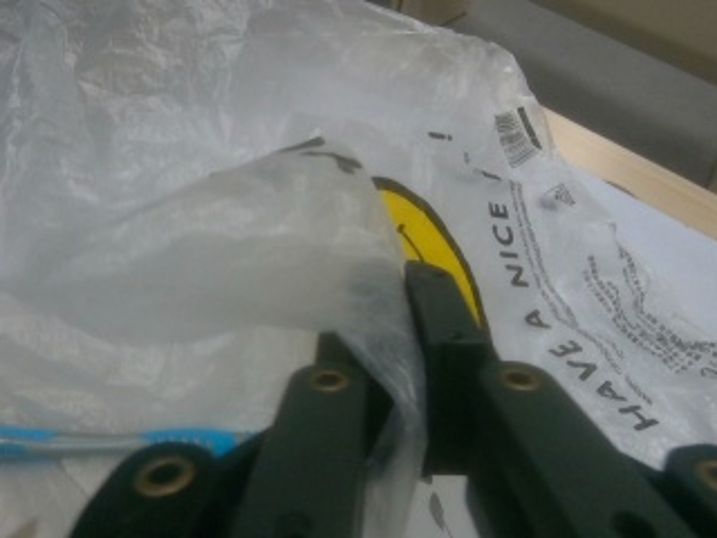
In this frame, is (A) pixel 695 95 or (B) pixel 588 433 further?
(A) pixel 695 95

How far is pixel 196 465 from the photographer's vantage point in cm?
5.7

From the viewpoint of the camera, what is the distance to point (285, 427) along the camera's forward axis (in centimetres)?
6.1

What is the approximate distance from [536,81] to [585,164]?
162.8 cm

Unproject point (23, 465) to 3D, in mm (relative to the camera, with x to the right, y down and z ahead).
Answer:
(-130, 76, 187)

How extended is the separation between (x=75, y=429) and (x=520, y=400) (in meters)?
0.196

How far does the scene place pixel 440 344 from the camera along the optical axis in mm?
76

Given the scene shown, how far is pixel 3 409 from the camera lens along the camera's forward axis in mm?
198

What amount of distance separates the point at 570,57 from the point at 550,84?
28.1 cm

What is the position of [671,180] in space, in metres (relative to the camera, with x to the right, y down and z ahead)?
(0.273, -0.077, 0.426)

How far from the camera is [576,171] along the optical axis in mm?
375

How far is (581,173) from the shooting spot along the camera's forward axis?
374 mm

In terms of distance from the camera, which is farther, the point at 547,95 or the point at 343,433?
the point at 547,95

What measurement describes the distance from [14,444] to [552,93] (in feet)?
6.492

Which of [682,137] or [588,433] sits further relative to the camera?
[682,137]

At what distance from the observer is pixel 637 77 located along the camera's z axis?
6.606 ft

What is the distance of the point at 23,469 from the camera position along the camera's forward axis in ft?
0.610

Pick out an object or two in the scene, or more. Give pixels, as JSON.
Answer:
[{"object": "film", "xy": [175, 252]}, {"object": "bag", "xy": [157, 223]}]
